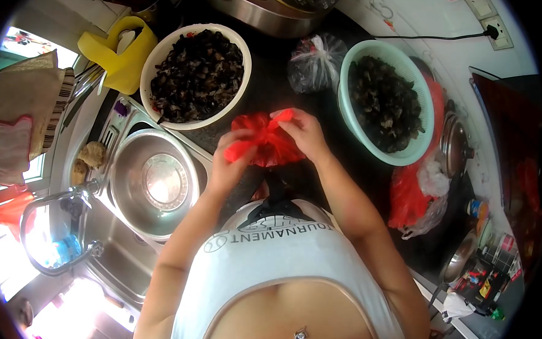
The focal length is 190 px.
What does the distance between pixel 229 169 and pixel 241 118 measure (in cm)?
14.8

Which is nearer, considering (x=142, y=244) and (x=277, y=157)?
(x=277, y=157)

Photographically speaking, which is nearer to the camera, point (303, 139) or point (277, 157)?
point (303, 139)

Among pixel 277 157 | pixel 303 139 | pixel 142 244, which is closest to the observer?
pixel 303 139

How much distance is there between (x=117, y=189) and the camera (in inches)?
17.73

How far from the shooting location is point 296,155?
0.430 m

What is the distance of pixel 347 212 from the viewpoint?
0.335 metres

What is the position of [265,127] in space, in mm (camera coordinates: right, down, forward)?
(-13, -90, 398)

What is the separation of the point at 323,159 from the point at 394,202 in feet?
1.044

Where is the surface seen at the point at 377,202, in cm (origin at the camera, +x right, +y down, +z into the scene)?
(40.0, 12.6, 62.0)

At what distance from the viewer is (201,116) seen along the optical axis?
0.395 meters

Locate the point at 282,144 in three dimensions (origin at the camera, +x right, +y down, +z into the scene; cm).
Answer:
(2.4, -5.3, 40.9)

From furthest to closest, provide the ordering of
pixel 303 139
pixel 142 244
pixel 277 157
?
1. pixel 142 244
2. pixel 277 157
3. pixel 303 139

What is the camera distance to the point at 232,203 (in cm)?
47.6

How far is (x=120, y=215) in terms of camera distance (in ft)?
1.430

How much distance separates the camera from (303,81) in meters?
0.418

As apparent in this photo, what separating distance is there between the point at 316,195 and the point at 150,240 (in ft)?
1.652

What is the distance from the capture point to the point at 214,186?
0.335m

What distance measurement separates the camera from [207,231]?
1.118 ft

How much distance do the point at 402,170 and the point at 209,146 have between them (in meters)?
0.560

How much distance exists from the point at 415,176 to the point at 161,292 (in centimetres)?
65.3

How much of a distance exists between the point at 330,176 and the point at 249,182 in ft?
0.706
